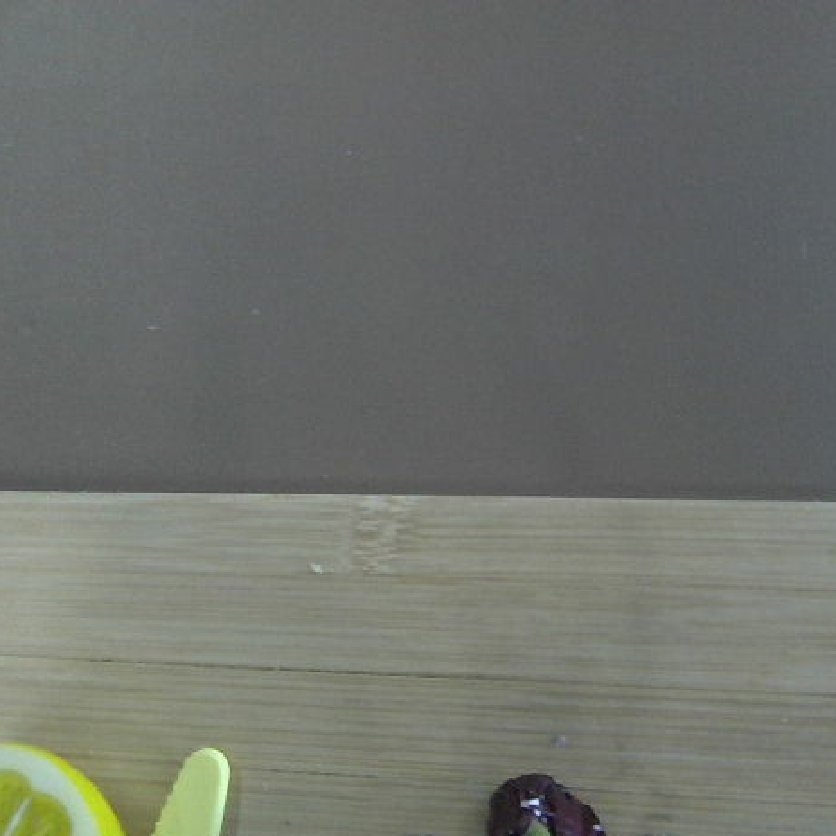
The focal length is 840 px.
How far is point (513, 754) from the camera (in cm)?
18.5
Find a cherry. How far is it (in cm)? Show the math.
Position in the image: (545, 822)
Edges: (488, 818), (597, 818)
Apparent size = 597 - 488 = 109 px
Physical size ≈ 2.3 cm
Distance from the camera = focal length · physical size / apparent size = 840 · 2.3 / 109 = 17.7 cm
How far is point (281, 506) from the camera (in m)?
0.205
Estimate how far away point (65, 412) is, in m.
0.236
